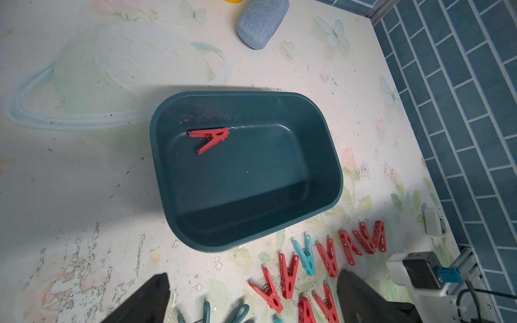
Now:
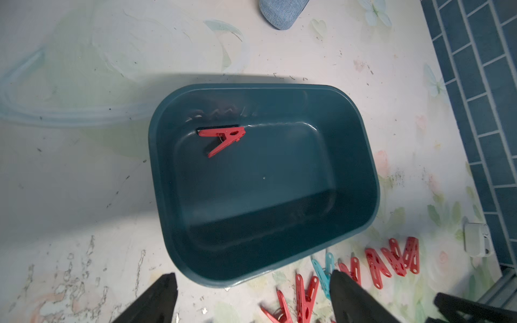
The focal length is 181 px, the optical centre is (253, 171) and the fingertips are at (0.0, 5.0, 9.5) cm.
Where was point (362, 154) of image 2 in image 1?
[327, 149]
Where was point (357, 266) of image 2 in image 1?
[332, 245]
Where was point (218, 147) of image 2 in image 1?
[206, 146]
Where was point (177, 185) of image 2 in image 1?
[171, 178]
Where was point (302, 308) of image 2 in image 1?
[285, 283]
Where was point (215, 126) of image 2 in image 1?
[203, 128]
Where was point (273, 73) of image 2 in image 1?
[252, 85]
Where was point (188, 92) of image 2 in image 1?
[180, 98]
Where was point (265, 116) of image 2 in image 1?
[246, 119]
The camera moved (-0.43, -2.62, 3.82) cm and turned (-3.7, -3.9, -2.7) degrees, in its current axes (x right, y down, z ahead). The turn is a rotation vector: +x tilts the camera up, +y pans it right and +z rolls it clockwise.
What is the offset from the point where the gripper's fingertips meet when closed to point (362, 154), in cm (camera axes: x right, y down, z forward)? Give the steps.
Match in image 1: (327, 149)
Lens distortion: small
Corrected for the turn = (327, 149) rotated by (3.7, 3.9, 2.7) degrees = (344, 140)
Disparity in x = 344 − 362 = -18 px
Pixels from centre = 344 − 253 = 91 px
Depth = (focal length × move right − pixels from centre × move ahead) ÷ disparity = (181 × (-0.43) − 91 × 3.82) ÷ (-18) = (-77.83 − 347.62) ÷ (-18) = -425.45 ÷ (-18) = 23.6 cm
Right of the camera = (x − centre x) × depth ÷ focal length = (362 − 253) × 23.6 ÷ 181 = 14.2 cm
Down from the camera = (y − centre y) × depth ÷ focal length = (154 − 171) × 23.6 ÷ 181 = -2.2 cm
Offset = (right, down, depth) − fingertips = (14.2, -2.2, 23.6) − (0.0, 5.0, 9.5) = (14.2, -7.2, 14.1) cm
Between the fingers? no
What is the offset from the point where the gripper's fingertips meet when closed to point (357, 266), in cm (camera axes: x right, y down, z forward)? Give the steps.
Match in image 1: (332, 245)
Lens distortion: small
Corrected for the turn = (332, 245) rotated by (3.7, 3.9, 2.7) degrees = (342, 238)
Disparity in y = 238 − 266 = -28 px
Pixels from centre = 238 − 171 = 67 px
Depth = (focal length × move down − pixels from centre × move ahead) ÷ disparity = (181 × (-2.62) − 67 × 3.82) ÷ (-28) = (-474.22 − 255.94) ÷ (-28) = -730.16 ÷ (-28) = 26.1 cm
Right of the camera ≈ 15.1 cm
Down from the camera ≈ 12.7 cm
Offset = (right, down, depth) − fingertips = (15.1, 12.7, 26.1) − (0.0, 5.0, 9.5) = (15.1, 7.7, 16.6) cm
Between the fingers? no
